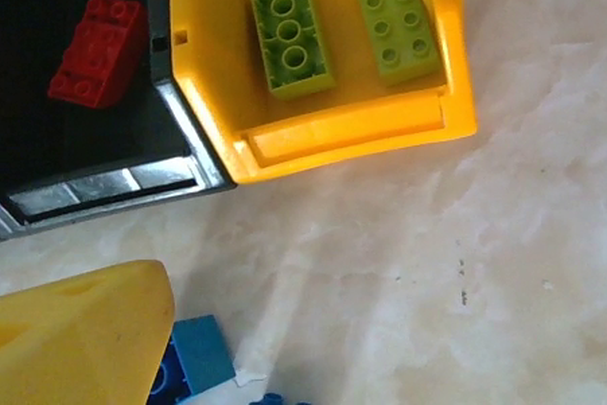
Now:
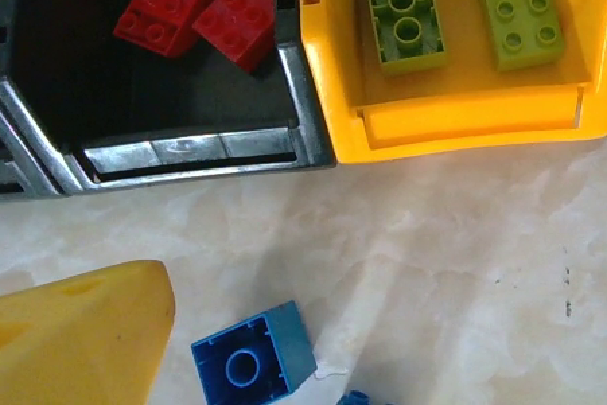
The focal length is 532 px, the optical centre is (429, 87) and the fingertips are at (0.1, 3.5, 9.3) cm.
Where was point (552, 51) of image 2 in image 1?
[426, 61]
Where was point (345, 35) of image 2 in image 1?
[228, 68]
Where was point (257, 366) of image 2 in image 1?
[164, 375]
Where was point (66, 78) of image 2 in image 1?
out of view
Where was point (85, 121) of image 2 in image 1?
[14, 172]
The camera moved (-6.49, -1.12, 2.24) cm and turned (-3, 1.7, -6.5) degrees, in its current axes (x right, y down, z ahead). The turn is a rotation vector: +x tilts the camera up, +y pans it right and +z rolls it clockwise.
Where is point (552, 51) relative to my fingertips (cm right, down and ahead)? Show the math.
In image 1: (426, 61)
Lens distortion: small
With the camera's turn undone = (426, 61) rotated by (3, -1.7, 6.5) degrees = (415, 32)
Shift in x = 415 - 552 = -137 px
Pixels from centre = 415 - 429 = -14 px
Depth = (focal length * move right - pixels from centre * move ahead) / shift = (532 * (-6.49) - (-14) * 2.24) / (-137) = (-3452.68 - (-31.36)) / (-137) = -3421.32 / (-137) = 25.0 cm
Right of the camera = (x - centre x) * depth / focal length = (552 - 429) * 25.0 / 532 = 5.8 cm
Down from the camera = (y - centre y) * depth / focal length = (51 - 87) * 25.0 / 532 = -1.7 cm
From the fingertips = (right, down, depth) - fingertips = (5.8, -1.7, 25.0) - (0.1, 3.5, 9.3) = (5.7, -5.2, 15.7) cm
Between the fingers? no
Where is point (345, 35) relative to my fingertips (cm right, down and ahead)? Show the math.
In image 1: (228, 68)
Lens distortion: small
With the camera's turn undone = (228, 68) rotated by (3, -1.7, 6.5) degrees = (214, 16)
Shift in x = 214 - 345 = -131 px
Pixels from centre = 214 - 429 = -215 px
Depth = (focal length * move right - pixels from centre * move ahead) / shift = (532 * (-6.49) - (-215) * 2.24) / (-131) = (-3452.68 - (-481.6)) / (-131) = -2971.08 / (-131) = 22.7 cm
Right of the camera = (x - centre x) * depth / focal length = (345 - 429) * 22.7 / 532 = -3.6 cm
Down from the camera = (y - centre y) * depth / focal length = (35 - 87) * 22.7 / 532 = -2.2 cm
From the fingertips = (right, down, depth) - fingertips = (-3.6, -2.2, 22.7) - (0.1, 3.5, 9.3) = (-3.7, -5.7, 13.4) cm
Between the fingers? no
